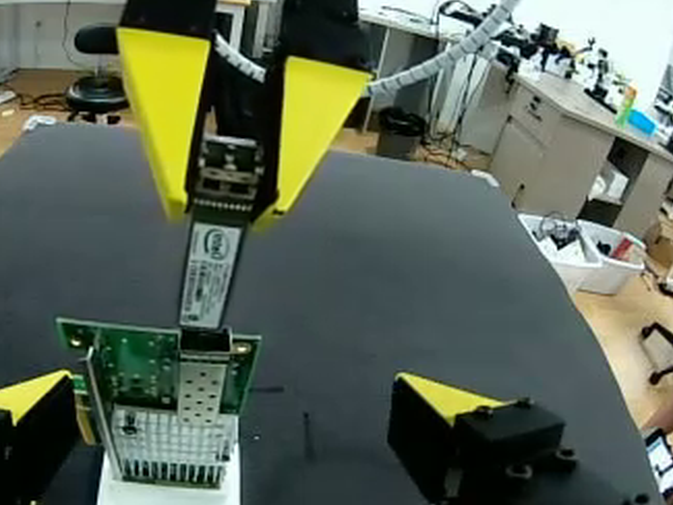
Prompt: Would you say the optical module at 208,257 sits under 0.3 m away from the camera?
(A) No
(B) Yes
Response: (B) Yes

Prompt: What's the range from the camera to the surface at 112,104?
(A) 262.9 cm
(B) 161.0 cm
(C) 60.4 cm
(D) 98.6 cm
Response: (B) 161.0 cm

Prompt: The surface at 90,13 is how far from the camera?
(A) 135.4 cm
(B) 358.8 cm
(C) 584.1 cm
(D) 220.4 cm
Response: (D) 220.4 cm

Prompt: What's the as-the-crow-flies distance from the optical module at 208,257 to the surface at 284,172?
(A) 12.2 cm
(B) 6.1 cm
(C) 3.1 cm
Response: (C) 3.1 cm

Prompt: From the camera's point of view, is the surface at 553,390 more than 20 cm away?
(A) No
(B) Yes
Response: (B) Yes

